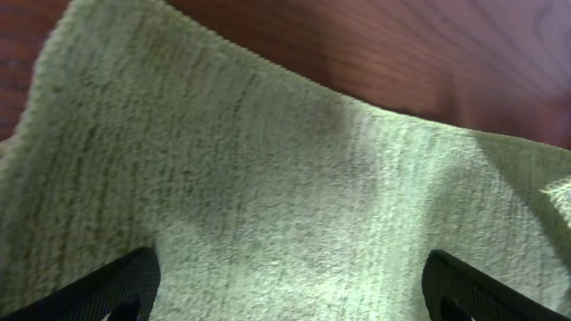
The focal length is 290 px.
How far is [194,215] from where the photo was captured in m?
0.108

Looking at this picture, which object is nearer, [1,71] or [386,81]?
[1,71]

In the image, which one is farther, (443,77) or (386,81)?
(443,77)

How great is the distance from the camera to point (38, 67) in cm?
8.3

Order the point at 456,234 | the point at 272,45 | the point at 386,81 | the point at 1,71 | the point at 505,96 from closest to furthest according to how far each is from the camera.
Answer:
the point at 1,71, the point at 272,45, the point at 386,81, the point at 456,234, the point at 505,96

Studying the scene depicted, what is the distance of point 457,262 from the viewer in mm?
80

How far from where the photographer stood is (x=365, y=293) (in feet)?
0.522

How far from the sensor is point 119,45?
9.2cm

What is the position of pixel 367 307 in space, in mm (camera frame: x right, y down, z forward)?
(44, 82, 161)

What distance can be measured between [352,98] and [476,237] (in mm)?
135

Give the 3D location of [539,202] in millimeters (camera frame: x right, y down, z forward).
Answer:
(190, 32, 217)

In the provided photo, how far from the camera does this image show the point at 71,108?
0.286 ft

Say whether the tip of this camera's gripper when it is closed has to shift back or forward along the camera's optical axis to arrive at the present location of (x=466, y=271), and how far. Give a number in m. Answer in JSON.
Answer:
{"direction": "back", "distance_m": 0.021}

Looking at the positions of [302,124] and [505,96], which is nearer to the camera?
[302,124]

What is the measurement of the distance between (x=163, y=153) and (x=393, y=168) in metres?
0.122

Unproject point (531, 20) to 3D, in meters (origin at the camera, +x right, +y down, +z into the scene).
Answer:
(0.230, -0.133, 0.272)

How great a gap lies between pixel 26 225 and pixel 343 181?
4.84 inches

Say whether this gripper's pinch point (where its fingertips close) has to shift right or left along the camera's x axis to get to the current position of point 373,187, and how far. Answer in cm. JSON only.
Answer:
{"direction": "right", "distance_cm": 4.7}

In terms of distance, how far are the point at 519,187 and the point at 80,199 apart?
270 millimetres

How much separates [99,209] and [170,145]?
3.0 centimetres

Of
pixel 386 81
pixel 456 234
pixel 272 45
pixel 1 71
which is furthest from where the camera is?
pixel 456 234

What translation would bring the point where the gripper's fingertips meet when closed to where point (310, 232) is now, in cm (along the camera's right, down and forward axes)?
(1.1, 0.0, 4.3)

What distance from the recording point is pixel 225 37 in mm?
113

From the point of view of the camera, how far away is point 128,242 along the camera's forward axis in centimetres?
9.6

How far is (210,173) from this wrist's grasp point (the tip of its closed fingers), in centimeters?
4.4

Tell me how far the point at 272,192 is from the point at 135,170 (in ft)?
0.178

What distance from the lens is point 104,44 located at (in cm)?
9.0
